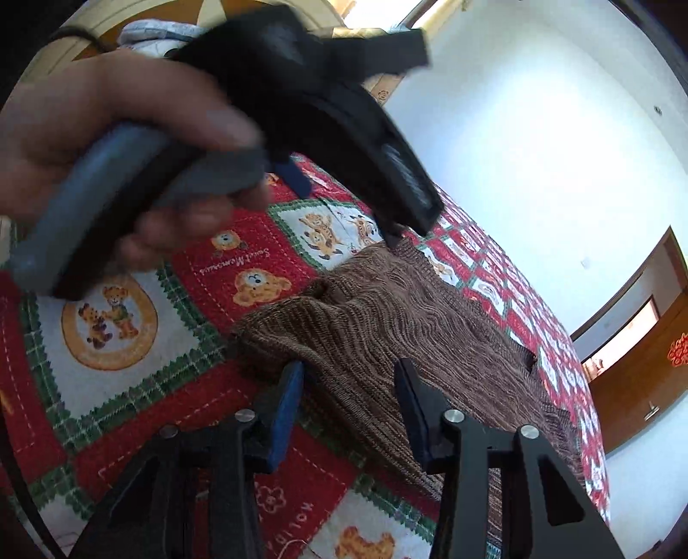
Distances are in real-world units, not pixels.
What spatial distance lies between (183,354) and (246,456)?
0.187 feet

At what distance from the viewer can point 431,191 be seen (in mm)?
101

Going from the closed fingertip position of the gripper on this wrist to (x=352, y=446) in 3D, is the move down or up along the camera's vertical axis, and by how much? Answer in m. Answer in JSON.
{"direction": "down", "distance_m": 0.035}

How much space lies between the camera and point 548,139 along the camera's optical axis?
124.3cm

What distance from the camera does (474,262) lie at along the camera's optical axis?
46.4 cm

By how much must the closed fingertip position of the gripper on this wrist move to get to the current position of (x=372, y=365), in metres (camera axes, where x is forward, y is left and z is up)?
(0.005, -0.012, 0.000)

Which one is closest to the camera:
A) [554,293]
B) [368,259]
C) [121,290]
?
[121,290]

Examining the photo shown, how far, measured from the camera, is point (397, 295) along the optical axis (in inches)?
7.37

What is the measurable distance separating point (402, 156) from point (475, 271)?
0.385 metres

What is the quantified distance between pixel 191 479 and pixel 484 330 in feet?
0.882

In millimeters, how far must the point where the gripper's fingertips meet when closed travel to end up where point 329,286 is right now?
52

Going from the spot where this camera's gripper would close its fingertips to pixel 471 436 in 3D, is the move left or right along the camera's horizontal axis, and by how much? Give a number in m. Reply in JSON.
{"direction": "right", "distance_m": 0.035}

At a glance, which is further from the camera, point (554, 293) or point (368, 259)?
point (554, 293)

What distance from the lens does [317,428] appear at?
10.9cm

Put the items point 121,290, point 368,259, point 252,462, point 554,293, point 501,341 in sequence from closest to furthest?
point 252,462 → point 121,290 → point 368,259 → point 501,341 → point 554,293

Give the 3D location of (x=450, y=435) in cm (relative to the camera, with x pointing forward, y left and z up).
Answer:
(6.8, -3.2, -4.3)

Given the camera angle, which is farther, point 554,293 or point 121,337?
point 554,293

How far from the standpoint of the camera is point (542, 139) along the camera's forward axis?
1271 mm

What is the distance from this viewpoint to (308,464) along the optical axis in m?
0.095

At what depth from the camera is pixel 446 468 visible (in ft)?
0.199

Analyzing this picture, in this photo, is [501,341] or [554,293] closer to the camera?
[501,341]

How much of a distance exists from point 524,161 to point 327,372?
2094 millimetres

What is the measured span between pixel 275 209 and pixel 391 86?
1771 mm

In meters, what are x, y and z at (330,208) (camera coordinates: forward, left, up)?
(0.253, 0.016, 0.086)

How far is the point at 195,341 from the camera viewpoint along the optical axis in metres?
0.103

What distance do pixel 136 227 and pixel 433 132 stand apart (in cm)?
212.5

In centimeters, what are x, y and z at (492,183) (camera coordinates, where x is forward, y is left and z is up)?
(159.5, -106.7, 82.1)
